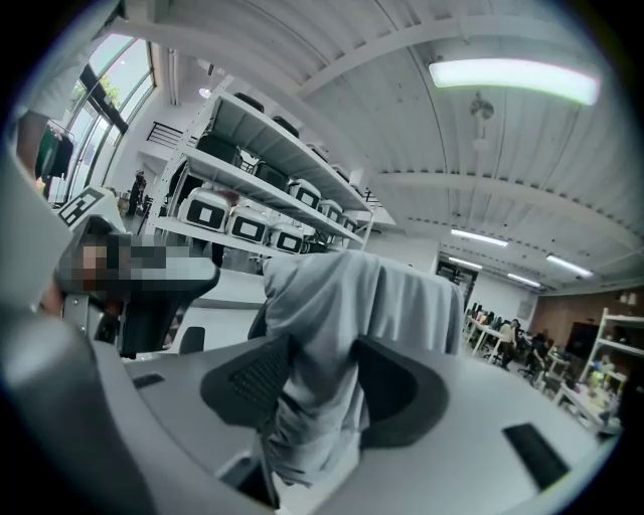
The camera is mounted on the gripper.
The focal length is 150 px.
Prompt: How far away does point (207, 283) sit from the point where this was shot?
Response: Point (207, 283) sits about 0.12 m away.

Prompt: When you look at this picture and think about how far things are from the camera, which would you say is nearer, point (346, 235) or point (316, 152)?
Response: point (316, 152)

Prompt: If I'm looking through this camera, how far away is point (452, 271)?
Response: 4.43 m or so.

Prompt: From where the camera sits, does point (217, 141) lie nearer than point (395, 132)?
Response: yes

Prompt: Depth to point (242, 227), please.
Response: 1.06 m from the camera.

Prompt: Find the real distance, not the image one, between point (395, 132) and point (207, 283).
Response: Close to 2.44 m.

